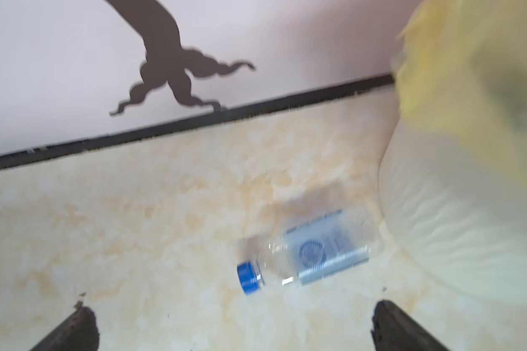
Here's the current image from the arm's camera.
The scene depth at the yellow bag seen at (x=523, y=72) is 10.8 cm.
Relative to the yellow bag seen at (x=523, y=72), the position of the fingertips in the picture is lower.
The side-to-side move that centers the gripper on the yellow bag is 11.2 cm right.
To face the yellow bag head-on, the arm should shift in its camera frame up.
